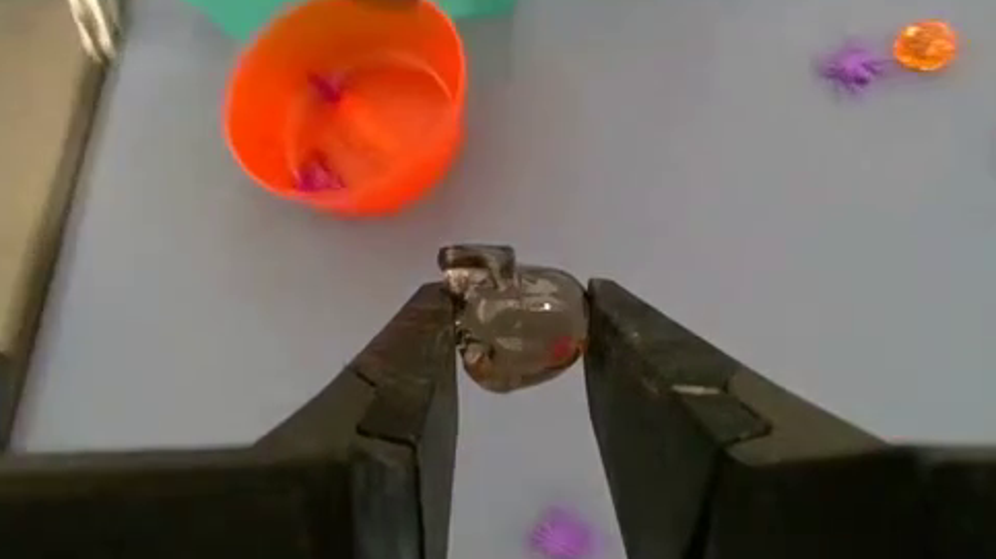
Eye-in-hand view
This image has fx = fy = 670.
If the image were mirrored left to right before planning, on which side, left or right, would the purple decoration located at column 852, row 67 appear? Left
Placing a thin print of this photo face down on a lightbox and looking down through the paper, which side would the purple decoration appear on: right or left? Left
